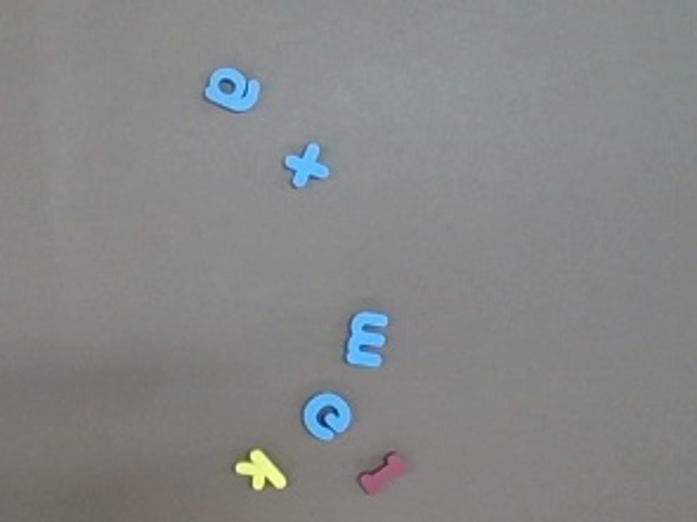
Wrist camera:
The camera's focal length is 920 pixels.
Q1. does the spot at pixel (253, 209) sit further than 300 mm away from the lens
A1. Yes

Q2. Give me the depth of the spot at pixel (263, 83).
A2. Looks like 614 mm.

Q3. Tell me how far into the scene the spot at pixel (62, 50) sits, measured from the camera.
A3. The camera is 597 mm from the spot at pixel (62, 50).

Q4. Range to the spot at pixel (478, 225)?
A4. I'd say 639 mm.

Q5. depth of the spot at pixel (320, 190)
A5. The depth is 624 mm.

